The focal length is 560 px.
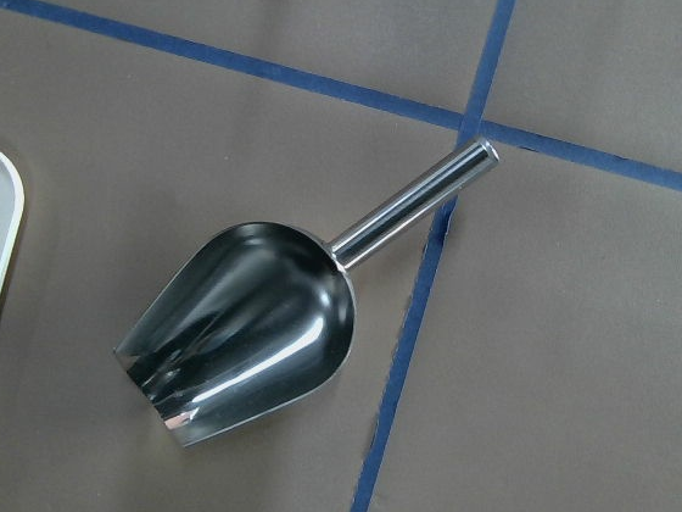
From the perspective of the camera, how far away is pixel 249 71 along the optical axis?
0.333m

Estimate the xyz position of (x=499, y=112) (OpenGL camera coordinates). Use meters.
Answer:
(0.092, 0.083, -0.329)

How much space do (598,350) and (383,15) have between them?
231mm

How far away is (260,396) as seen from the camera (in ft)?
1.015

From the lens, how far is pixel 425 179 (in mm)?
278

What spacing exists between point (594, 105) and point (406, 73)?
4.32 inches

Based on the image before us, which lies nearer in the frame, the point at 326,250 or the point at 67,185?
the point at 326,250

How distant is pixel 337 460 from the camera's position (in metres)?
0.332

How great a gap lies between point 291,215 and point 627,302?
20.1 cm

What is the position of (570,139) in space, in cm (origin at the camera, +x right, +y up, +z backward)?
(13.2, 6.7, -32.7)

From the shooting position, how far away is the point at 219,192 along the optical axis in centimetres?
33.4

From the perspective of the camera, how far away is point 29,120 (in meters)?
0.336

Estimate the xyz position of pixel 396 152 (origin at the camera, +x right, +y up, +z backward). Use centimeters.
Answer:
(3.2, 6.0, -33.0)

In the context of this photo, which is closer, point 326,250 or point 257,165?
point 326,250

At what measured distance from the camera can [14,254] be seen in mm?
337

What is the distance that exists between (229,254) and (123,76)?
5.19 inches

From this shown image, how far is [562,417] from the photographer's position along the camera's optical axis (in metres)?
0.329

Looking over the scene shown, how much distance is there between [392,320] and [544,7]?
20.0 centimetres

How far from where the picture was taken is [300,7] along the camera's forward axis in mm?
332

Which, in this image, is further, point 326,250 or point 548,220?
point 548,220

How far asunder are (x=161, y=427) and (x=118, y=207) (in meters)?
0.134
